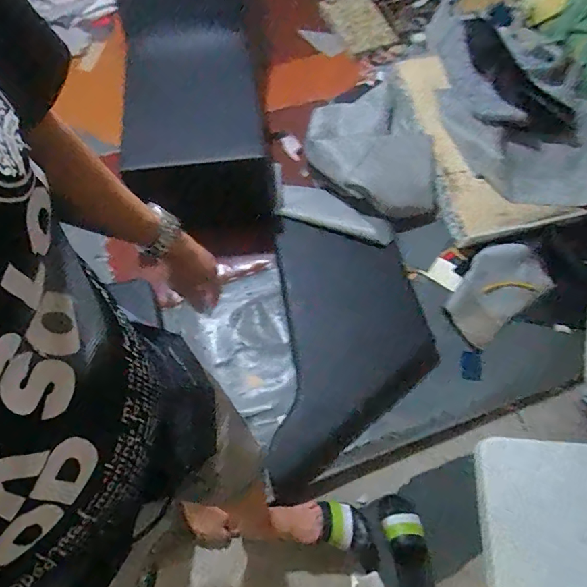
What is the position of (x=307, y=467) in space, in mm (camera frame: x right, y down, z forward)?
(35, 444, 1169)

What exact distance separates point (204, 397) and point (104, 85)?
1.169 metres

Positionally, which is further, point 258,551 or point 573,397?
point 573,397

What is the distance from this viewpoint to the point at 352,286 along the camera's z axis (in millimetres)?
1366

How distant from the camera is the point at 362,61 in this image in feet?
6.009

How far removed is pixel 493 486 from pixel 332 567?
1.468ft

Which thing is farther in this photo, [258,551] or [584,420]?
[584,420]

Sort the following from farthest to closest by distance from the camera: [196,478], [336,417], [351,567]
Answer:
[336,417] → [351,567] → [196,478]

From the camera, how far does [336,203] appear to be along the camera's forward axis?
143.5 centimetres

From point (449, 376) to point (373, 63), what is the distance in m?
1.235

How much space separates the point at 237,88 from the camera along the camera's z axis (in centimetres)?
136.8

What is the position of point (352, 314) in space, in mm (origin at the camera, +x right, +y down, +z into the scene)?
(174, 61, 1350)

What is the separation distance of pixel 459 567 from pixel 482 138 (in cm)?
117.8

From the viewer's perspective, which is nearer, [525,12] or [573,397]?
[573,397]

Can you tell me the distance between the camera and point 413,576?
1.054m

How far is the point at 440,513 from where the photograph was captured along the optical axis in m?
1.117

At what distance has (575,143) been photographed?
146.1 cm

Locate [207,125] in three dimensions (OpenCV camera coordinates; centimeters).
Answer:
(-24.4, -47.5, 129.8)

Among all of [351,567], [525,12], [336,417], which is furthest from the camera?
[525,12]

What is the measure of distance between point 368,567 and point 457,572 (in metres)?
0.203

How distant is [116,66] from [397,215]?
38.26 inches

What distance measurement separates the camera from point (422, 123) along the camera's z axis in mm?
1477

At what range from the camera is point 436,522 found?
3.602ft
